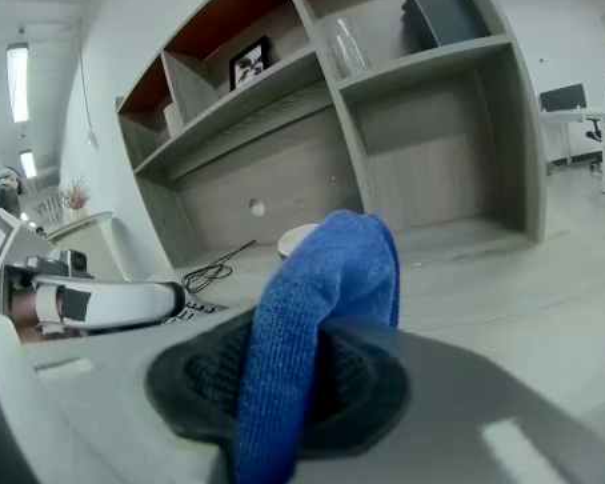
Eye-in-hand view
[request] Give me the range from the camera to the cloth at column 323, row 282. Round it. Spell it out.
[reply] eight centimetres
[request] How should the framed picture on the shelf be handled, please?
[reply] Gently, by the edges of its frame.
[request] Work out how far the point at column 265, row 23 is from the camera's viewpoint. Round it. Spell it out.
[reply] twenty-eight centimetres
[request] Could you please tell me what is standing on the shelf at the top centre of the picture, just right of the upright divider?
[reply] It is a clear, transparent container that looks like a glass.
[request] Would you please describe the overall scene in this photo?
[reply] The photo shows a bright indoor room that looks like an office, seen through a wide-angle camera close to a gripper holding something soft. A pale desk with a wooden shelving unit fills the middle, with a few items on its shelves and a dark cable on the desktop. Ceiling lights and part of a person are visible at the left, and another desk with a monitor stands at the far right.
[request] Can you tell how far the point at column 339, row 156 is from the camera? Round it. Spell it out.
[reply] thirty-nine centimetres
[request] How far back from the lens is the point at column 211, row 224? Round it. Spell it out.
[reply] sixty-three centimetres
